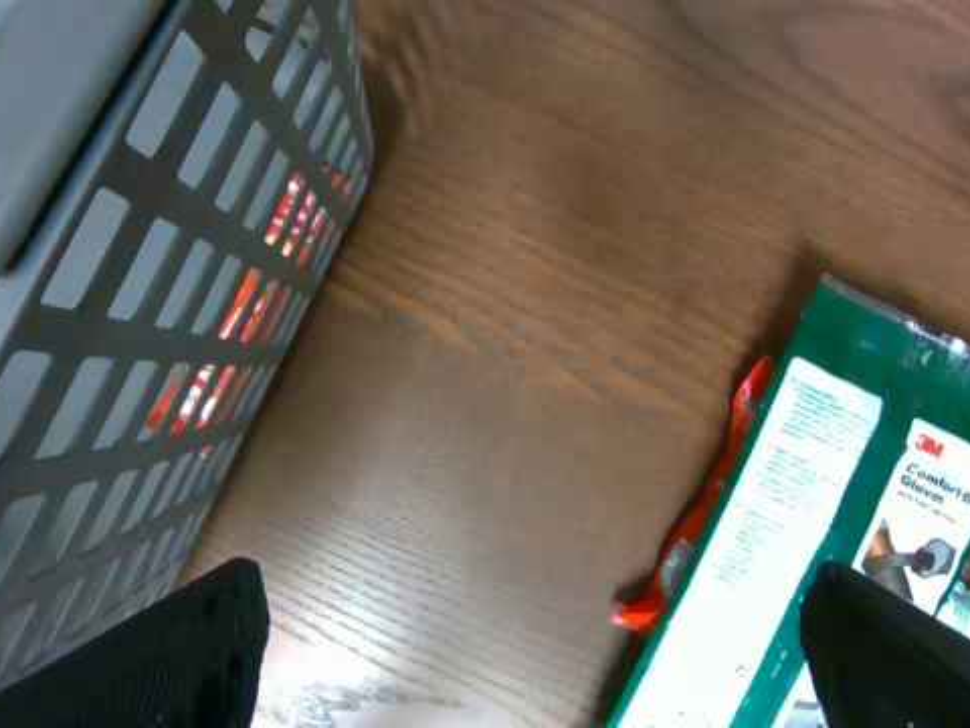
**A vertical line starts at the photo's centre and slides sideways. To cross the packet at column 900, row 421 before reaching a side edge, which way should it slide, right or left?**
right

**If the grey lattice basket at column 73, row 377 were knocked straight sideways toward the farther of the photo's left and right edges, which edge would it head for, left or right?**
right

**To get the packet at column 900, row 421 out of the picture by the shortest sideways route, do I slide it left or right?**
right

